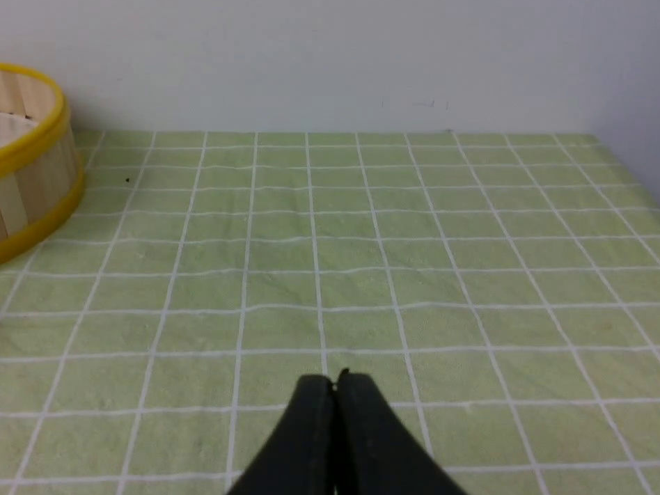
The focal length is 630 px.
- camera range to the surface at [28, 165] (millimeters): 410
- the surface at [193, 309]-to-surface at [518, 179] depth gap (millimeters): 158
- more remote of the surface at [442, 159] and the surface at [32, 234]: surface at [442, 159]
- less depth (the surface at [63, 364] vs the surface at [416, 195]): surface at [63, 364]
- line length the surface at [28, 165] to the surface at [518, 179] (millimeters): 376
